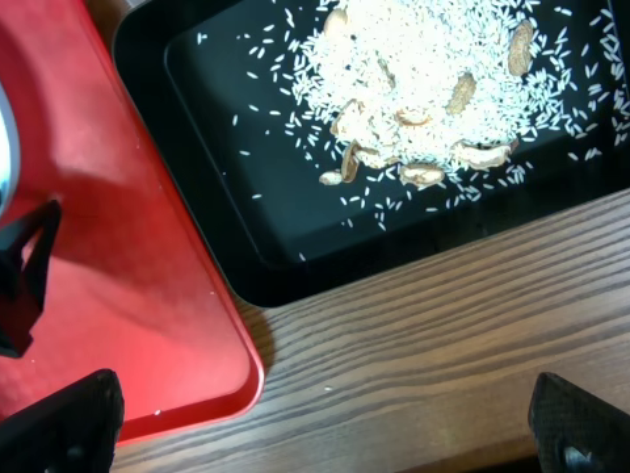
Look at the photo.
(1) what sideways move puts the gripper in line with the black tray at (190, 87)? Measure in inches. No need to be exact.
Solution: Estimate: 3 in to the left.
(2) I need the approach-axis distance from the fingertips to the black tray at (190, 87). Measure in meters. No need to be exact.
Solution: Roughly 0.21 m ahead of the tips.
